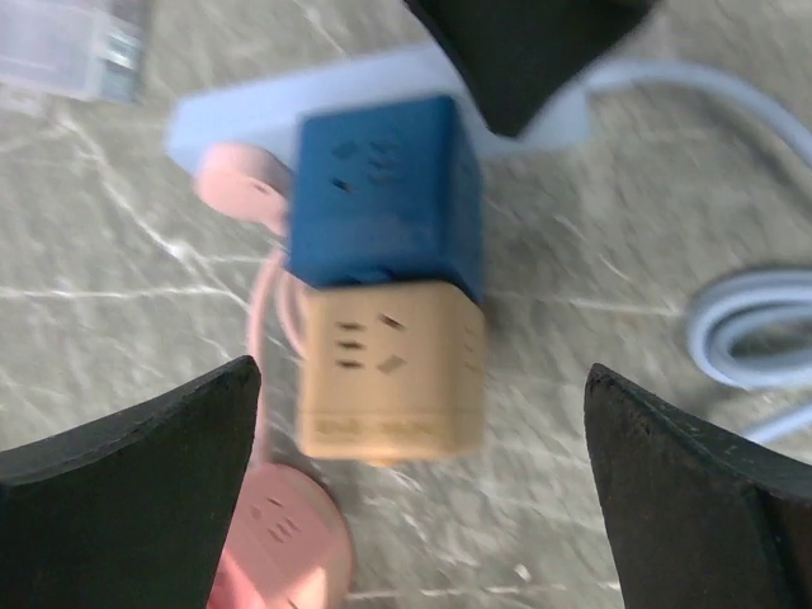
**Question:** what sideways move puts the gripper in line with the pink round socket located at column 241, row 180? Use inches. Tell me briefly.
**Answer:** Should be 3.0in to the left.

**Question:** Which way, and how far, should the hand shift sideways to be centered on the tan cube? Use inches. Tell me briefly.
**Answer:** About 0.4in to the left.

**Question:** What forward advance puts the fingertips level with the tan cube? Use inches. Tell me briefly.
**Answer:** 0.6in along the approach axis.

**Question:** depth from camera for the pink round socket located at column 241, row 180
Use inches. Tell me briefly.
**Answer:** That's 8.7in.

